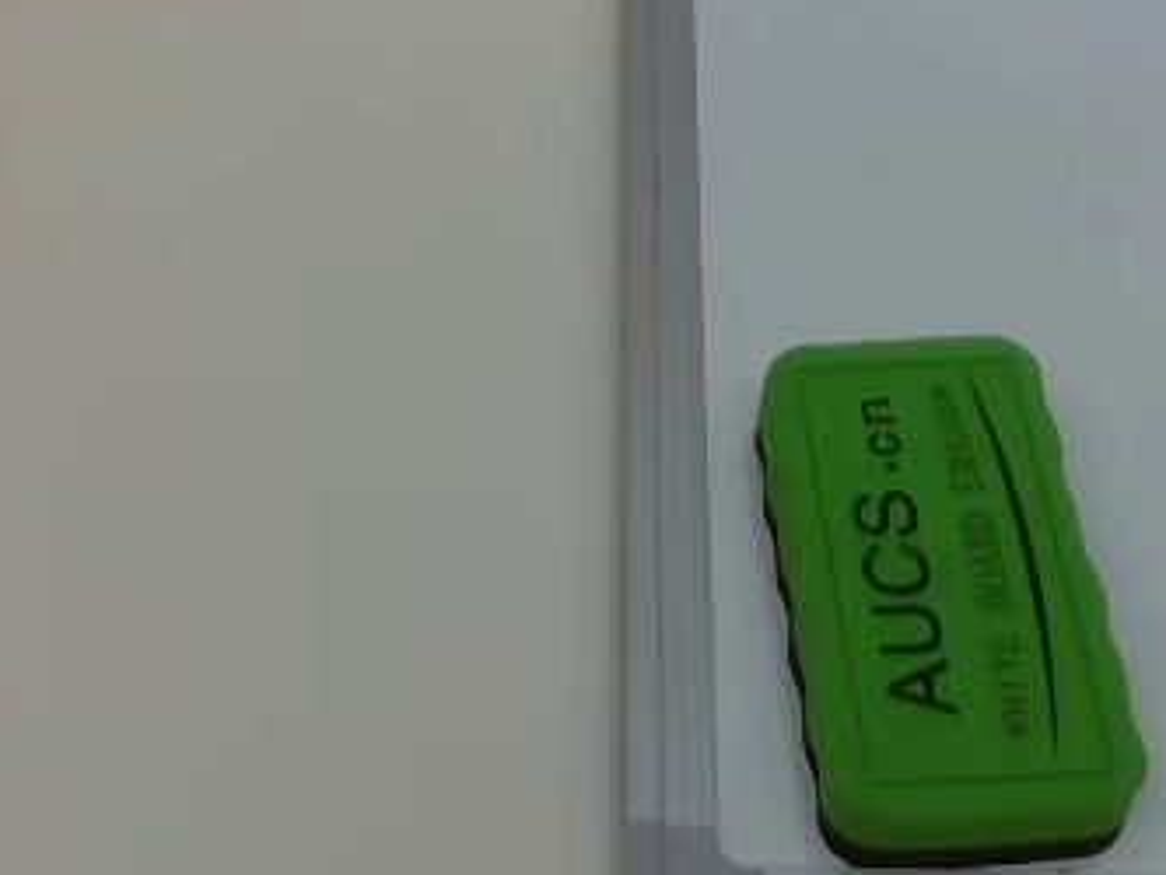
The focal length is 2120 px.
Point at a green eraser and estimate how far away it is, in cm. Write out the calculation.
Position in the image: (968, 722)
Opposite edges: (793, 627), (1094, 574)
Size in the image = sqrt((1094 - 793)^2 + (627 - 574)^2) = 306 px
Real size ≈ 5.6 cm
Depth = focal length * real size / size in the image = 2120 * 5.6 / 306 = 38.8 cm
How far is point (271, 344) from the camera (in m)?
0.435
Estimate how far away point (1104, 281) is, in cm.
45.7
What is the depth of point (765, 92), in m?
0.485
